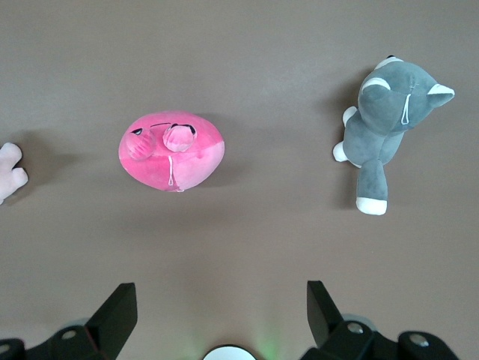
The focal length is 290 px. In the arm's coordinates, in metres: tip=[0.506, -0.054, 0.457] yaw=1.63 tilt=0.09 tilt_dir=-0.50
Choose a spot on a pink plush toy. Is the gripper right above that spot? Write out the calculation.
Pink plush toy: at (170, 150)
Spot straight below the gripper: (244, 167)
Gap right in the image ≈ -0.113 m
Gap up in the image ≈ 0.052 m
Image right, in the arm's axes = (cos(yaw), sin(yaw)) = (cos(1.63), sin(1.63)) = (-0.059, 0.998)
Image up, in the arm's axes = (-sin(yaw), cos(yaw)) = (-0.998, -0.059)
Move = gap right * image right + gap up * image up = -0.113 * (-0.059, 0.998) + 0.052 * (-0.998, -0.059) = (-0.045, -0.116) m
Goal = tip + move = (0.506, -0.054) + (-0.045, -0.116) = (0.461, -0.170) m
Length of the move = sqrt((-0.045)^2 + (-0.116)^2) = 0.124 m
Lined up (within 0.02 m)? 0.124 >= 0.02, so no
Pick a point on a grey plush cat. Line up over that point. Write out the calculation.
Grey plush cat: at (400, 94)
Spot straight below the gripper: (244, 167)
Gap right in the image ≈ 0.243 m
Gap up in the image ≈ 0.134 m
Image right, in the arm's axes = (cos(yaw), sin(yaw)) = (cos(1.63), sin(1.63)) = (-0.059, 0.998)
Image up, in the arm's axes = (-sin(yaw), cos(yaw)) = (-0.998, -0.059)
Move = gap right * image right + gap up * image up = 0.243 * (-0.059, 0.998) + 0.134 * (-0.998, -0.059) = (-0.148, 0.235) m
Goal = tip + move = (0.506, -0.054) + (-0.148, 0.235) = (0.358, 0.181) m
Length of the move = sqrt((-0.148)^2 + 0.235^2) = 0.278 m
Lined up to begin with (within 0.02 m)? 0.278 >= 0.02, so no
